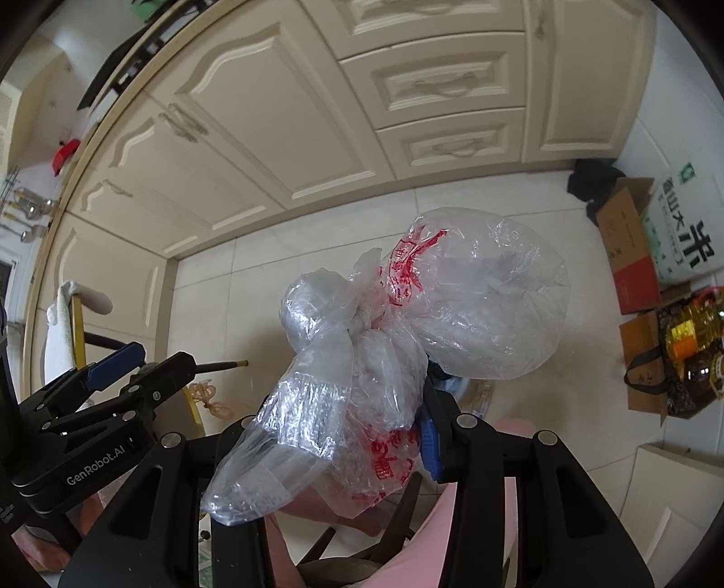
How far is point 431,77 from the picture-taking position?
437 millimetres

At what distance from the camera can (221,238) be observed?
1.111 m

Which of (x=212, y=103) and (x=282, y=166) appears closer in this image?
(x=212, y=103)

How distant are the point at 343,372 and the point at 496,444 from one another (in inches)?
2.00

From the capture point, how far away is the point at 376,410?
8.4cm

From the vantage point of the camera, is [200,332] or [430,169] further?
[200,332]

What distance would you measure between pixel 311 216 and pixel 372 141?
1.387ft

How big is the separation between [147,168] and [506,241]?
3.052 feet

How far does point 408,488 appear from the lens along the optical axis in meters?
0.560

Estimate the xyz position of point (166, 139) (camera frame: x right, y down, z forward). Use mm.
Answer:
(-502, -418, 523)

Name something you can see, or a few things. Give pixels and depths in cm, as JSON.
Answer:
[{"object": "plastic bag", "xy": [407, 326], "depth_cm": 10.6}]

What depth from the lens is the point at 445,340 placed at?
0.107m

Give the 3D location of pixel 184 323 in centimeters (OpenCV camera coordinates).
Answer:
(-81.4, 12.6, 114.3)

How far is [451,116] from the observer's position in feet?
1.785

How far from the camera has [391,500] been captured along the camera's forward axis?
0.638 meters

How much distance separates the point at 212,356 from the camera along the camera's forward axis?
1010 mm

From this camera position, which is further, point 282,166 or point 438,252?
point 282,166

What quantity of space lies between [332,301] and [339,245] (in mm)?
831
